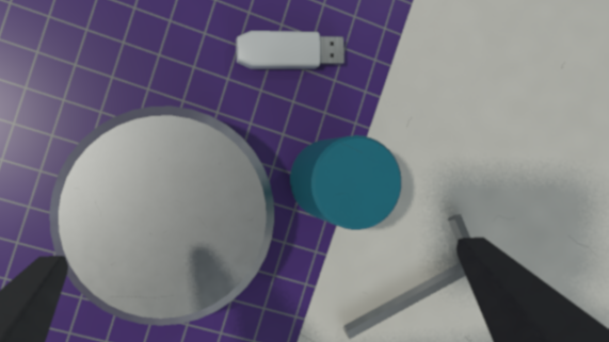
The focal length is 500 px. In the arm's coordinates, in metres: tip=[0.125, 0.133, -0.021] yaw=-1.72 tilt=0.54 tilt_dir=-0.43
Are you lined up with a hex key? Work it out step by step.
Hex key: pixel (414, 292)
Going straight down, the gripper lands at: (229, 216)
Gap right in the picture ≈ 0.090 m
Gap up in the picture ≈ -0.045 m
Picture right, in the arm's axes = (cos(yaw), sin(yaw)) = (cos(-1.72), sin(-1.72)) = (-0.149, -0.989)
Picture up, in the arm's axes = (-sin(yaw), cos(yaw)) = (0.989, -0.149)
Move = gap right * picture right + gap up * picture up = 0.090 * (-0.149, -0.989) + (-0.045) * (0.989, -0.149) = (-0.058, -0.082) m
Goal = tip + move = (0.125, 0.133) + (-0.058, -0.082) = (0.067, 0.051) m
Distance to move = sqrt((-0.058)^2 + (-0.082)^2) = 0.100 m
Lined up (within 0.02 m)? 0.100 >= 0.02, so no
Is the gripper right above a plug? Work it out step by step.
Plug: pixel (288, 49)
Going straight down, the gripper lands at: (229, 216)
Gap right in the picture ≈ 0.033 m
Gap up in the picture ≈ 0.070 m
Picture right, in the arm's axes = (cos(yaw), sin(yaw)) = (cos(-1.72), sin(-1.72)) = (-0.149, -0.989)
Picture up, in the arm's axes = (-sin(yaw), cos(yaw)) = (0.989, -0.149)
Move = gap right * picture right + gap up * picture up = 0.033 * (-0.149, -0.989) + 0.070 * (0.989, -0.149) = (0.064, -0.043) m
Goal = tip + move = (0.125, 0.133) + (0.064, -0.043) = (0.189, 0.090) m
Distance to move = sqrt(0.064^2 + (-0.043)^2) = 0.077 m
Lined up (within 0.02 m)? 0.077 >= 0.02, so no
